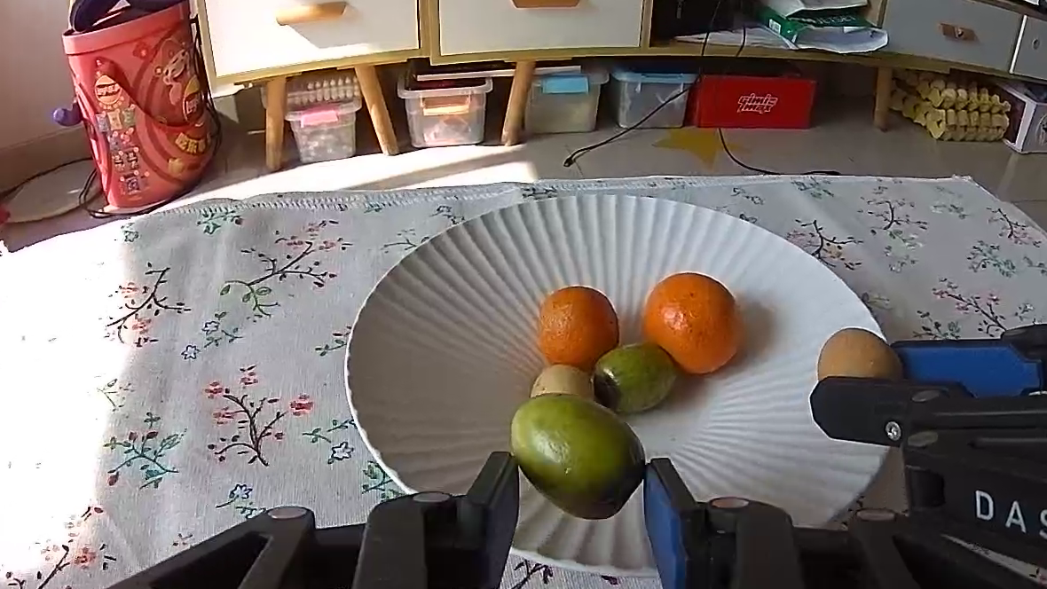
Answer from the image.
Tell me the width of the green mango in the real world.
1.3 inches
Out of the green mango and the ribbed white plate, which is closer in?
The green mango
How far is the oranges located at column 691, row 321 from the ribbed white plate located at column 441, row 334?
4.0 inches
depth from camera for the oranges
10.2 inches
